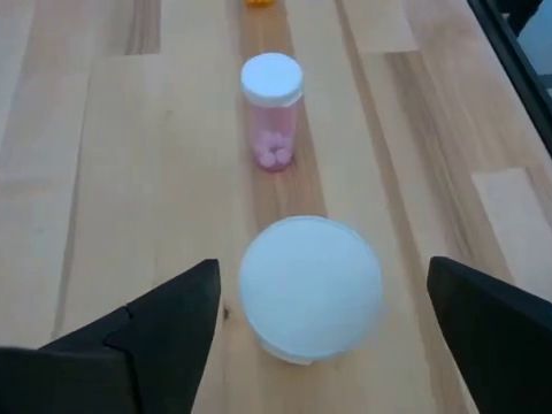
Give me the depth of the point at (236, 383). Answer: 16.2 centimetres
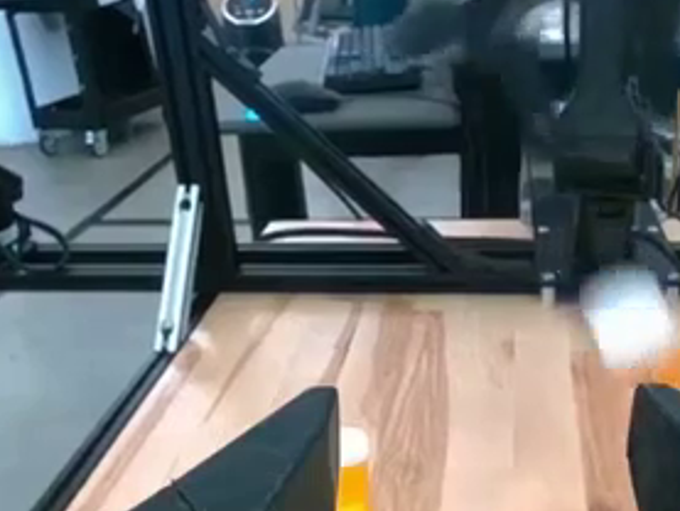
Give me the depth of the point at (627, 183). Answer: 65.0 centimetres
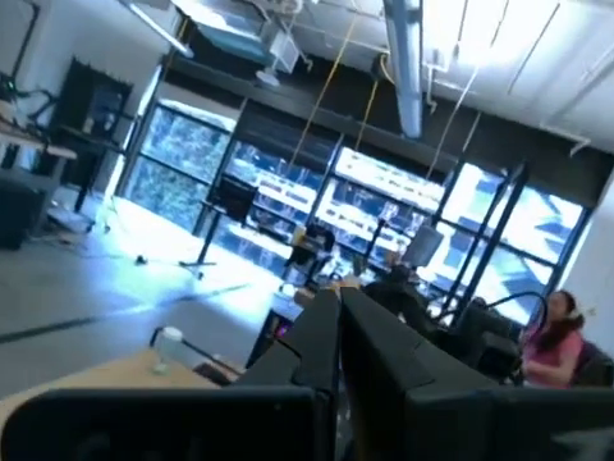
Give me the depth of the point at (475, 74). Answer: 366.8 centimetres
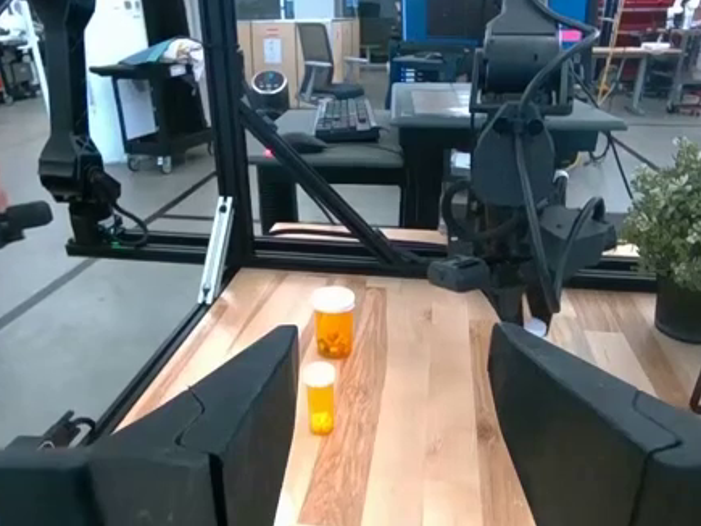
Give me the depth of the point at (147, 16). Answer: 374.9 centimetres
